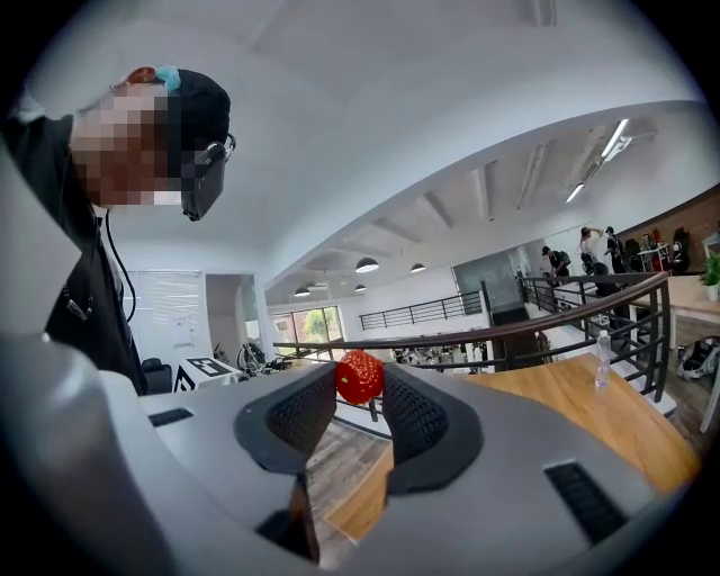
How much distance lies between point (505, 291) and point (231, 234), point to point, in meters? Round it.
About 7.26 m.
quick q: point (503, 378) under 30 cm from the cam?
no
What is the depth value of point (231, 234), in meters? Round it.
I'd estimate 2.46 m.
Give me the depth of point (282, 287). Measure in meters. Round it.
About 5.42 m.
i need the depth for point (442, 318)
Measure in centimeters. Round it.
I'd say 568 cm.
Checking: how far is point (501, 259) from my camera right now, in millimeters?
Close to 4566 mm.
